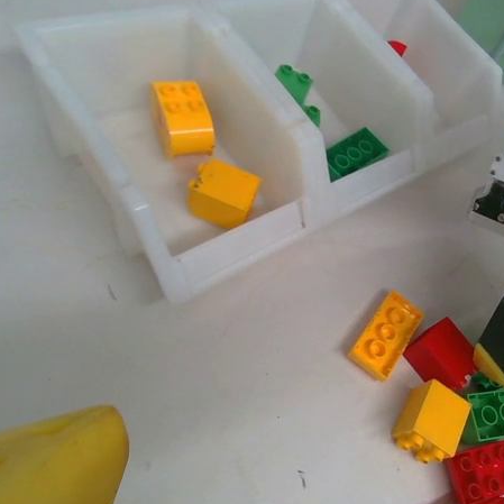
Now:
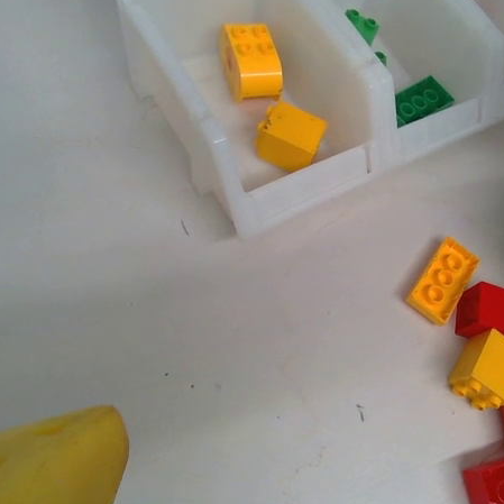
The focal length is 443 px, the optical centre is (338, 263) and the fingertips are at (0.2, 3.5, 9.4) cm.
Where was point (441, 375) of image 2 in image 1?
[385, 429]
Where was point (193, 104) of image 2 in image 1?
[113, 170]
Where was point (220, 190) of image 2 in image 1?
[145, 255]
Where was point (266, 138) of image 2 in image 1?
[197, 196]
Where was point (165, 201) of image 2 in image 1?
[90, 265]
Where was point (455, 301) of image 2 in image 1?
[397, 356]
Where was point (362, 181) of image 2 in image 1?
[297, 236]
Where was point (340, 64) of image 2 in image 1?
[270, 123]
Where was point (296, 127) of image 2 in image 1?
[228, 185]
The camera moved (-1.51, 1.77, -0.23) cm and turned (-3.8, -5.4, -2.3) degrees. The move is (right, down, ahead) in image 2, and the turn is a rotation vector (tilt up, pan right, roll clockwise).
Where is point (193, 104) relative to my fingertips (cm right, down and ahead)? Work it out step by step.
Match in image 1: (113, 170)
Lens distortion: small
With the camera's turn undone = (113, 170) rotated by (3.8, 5.4, 2.3) degrees = (164, 135)
Disparity in y = 135 - 104 = 31 px
Pixels from centre = 135 - 263 = -128 px
Depth = (focal length * move down - pixels from centre * move ahead) / disparity = (443 * 1.77 - (-128) * (-0.23)) / 31 = (784.11 - 29.44) / 31 = 754.67 / 31 = 24.3 cm
Right of the camera = (x - centre x) * depth / focal length = (193 - 338) * 24.3 / 443 = -8.0 cm
Down from the camera = (y - centre y) * depth / focal length = (104 - 263) * 24.3 / 443 = -8.7 cm
Offset = (right, down, depth) - fingertips = (-8.0, -8.7, 24.3) - (0.2, 3.5, 9.4) = (-8.2, -12.2, 14.9) cm
Would closing now pinch that exact spot? no
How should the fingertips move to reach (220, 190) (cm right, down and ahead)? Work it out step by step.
Match in image 1: (145, 255)
Lens distortion: small
With the camera's turn undone = (145, 255) rotated by (3.8, 5.4, 2.3) degrees = (193, 220)
Disparity in y = 220 - 190 = 30 px
Pixels from centre = 220 - 263 = -43 px
Depth = (focal length * move down - pixels from centre * move ahead) / disparity = (443 * 1.77 - (-43) * (-0.23)) / 30 = (784.11 - 9.89) / 30 = 774.22 / 30 = 25.8 cm
Right of the camera = (x - centre x) * depth / focal length = (220 - 338) * 25.8 / 443 = -6.9 cm
Down from the camera = (y - centre y) * depth / focal length = (190 - 263) * 25.8 / 443 = -4.3 cm
Offset = (right, down, depth) - fingertips = (-6.9, -4.3, 25.8) - (0.2, 3.5, 9.4) = (-7.1, -7.8, 16.4) cm
Would closing now pinch that exact spot? no
